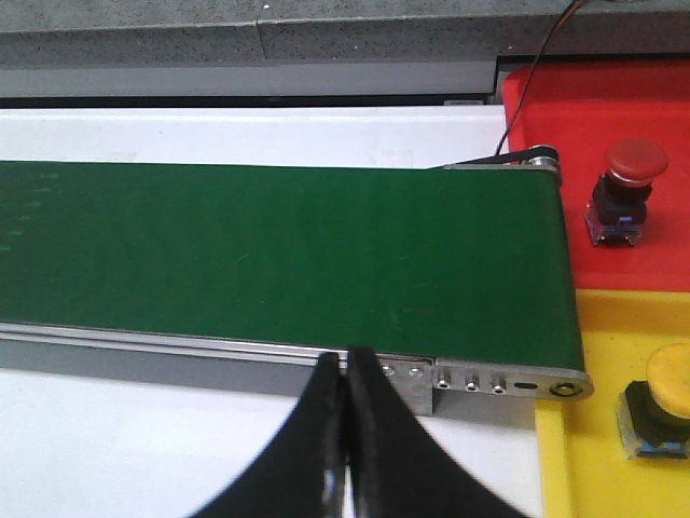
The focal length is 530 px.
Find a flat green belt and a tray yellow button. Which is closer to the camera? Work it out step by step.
Flat green belt: pixel (271, 248), depth ≈ 34.8 cm
Tray yellow button: pixel (663, 405), depth ≈ 25.7 cm
Depths: 25.7 < 34.8
Closer: tray yellow button
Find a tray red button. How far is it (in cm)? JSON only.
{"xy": [625, 189], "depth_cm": 36.1}
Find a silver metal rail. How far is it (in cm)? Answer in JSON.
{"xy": [217, 350], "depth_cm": 31.3}
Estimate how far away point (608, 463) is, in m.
0.304
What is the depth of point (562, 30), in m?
0.453
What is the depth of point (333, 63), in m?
0.516
